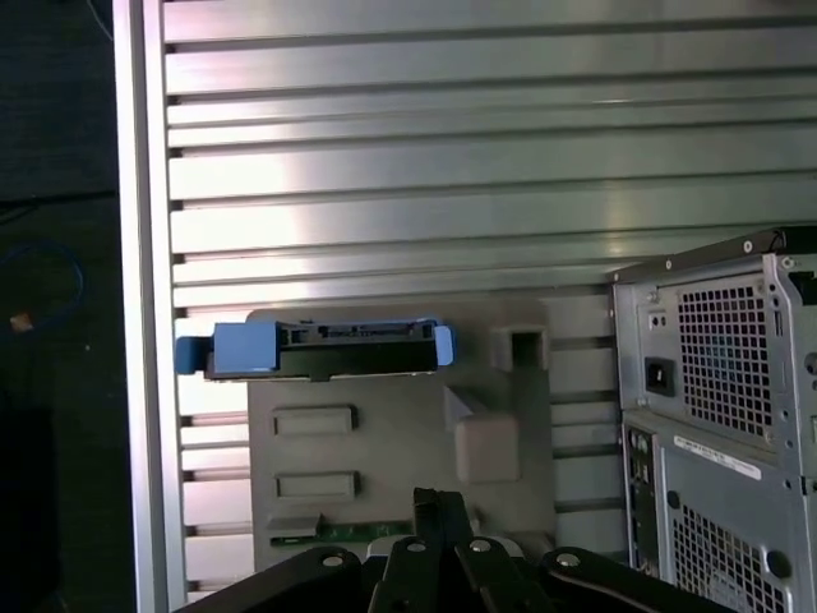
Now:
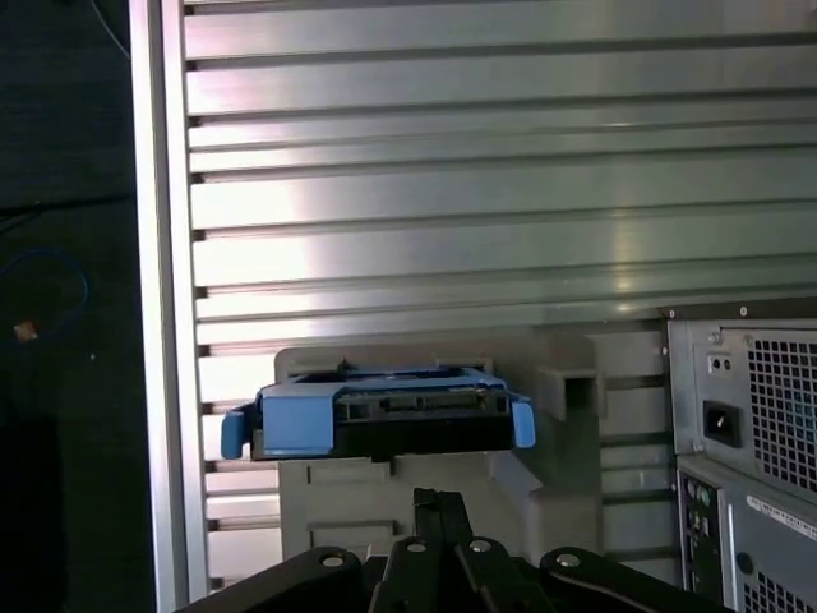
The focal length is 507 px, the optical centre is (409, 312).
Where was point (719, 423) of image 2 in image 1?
[658, 377]
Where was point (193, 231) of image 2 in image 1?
[171, 202]
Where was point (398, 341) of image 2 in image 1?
[362, 304]
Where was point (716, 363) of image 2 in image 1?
[655, 320]
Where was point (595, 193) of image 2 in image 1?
[547, 166]
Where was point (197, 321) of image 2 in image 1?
[174, 285]
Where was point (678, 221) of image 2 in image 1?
[625, 193]
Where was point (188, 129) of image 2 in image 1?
[167, 107]
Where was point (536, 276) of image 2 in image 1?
[492, 244]
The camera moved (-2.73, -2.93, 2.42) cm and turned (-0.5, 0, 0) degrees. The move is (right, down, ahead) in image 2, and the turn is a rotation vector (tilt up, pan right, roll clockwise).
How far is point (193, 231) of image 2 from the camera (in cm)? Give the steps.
Same point in image 1: (171, 202)
Lens distortion: small
Without the rotation = (171, 202) rotated by (0.5, 0, 0) degrees = (171, 197)
Disparity in y = 197 - 231 = -34 px
Pixels from centre = 197 - 312 = -115 px
Depth = (focal length * move down - pixels from centre * move ahead) / disparity = (507 * (-2.93) - (-115) * 2.42) / (-34) = (-1485.51 - (-278.3)) / (-34) = -1207.21 / (-34) = 35.5 cm
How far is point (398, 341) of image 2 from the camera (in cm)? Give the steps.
Same point in image 1: (362, 304)
Lens distortion: small
Without the rotation = (362, 304) rotated by (0.5, 0, 0) degrees = (362, 300)
Disparity in y = 300 - 341 = -41 px
Pixels from centre = 300 - 312 = -12 px
Depth = (focal length * move down - pixels from centre * move ahead) / disparity = (507 * (-2.93) - (-12) * 2.42) / (-41) = (-1485.51 - (-29.04)) / (-41) = -1456.47 / (-41) = 35.5 cm
